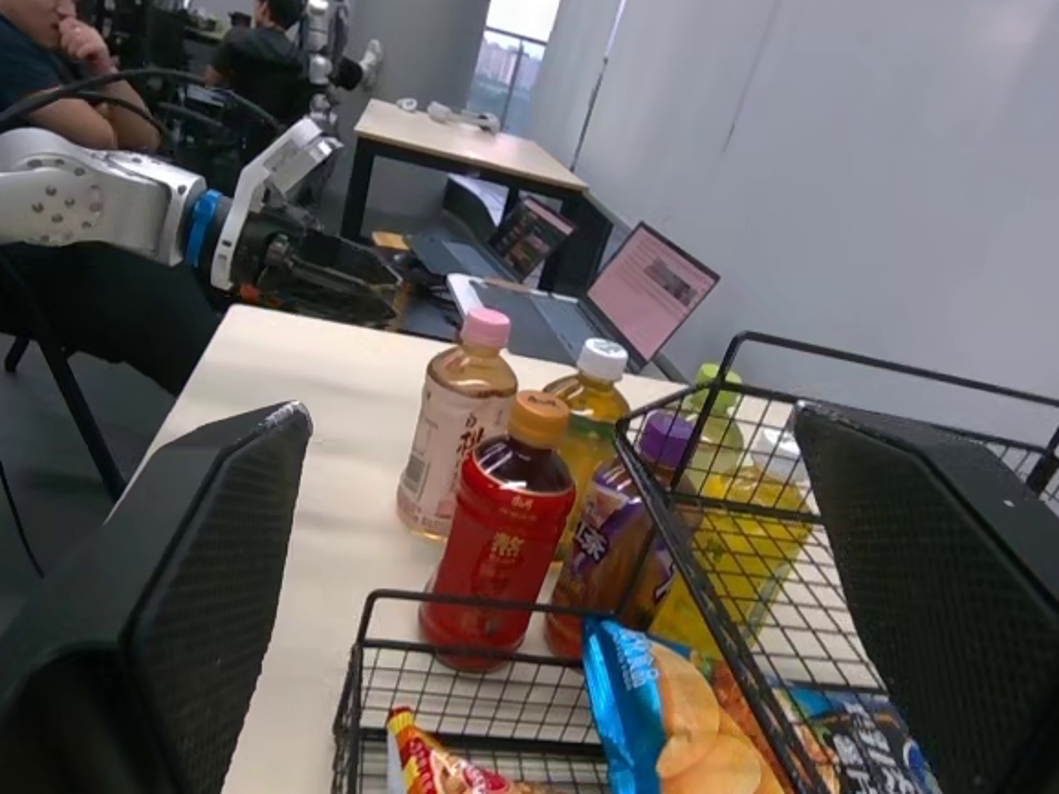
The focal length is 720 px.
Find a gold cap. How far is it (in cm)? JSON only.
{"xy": [541, 413], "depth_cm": 35.7}
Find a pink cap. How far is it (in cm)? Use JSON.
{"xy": [488, 327], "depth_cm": 45.1}
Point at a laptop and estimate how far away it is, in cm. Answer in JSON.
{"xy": [642, 270], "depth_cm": 140.4}
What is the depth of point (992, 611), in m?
0.065
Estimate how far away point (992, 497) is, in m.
0.070
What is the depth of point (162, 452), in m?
0.077
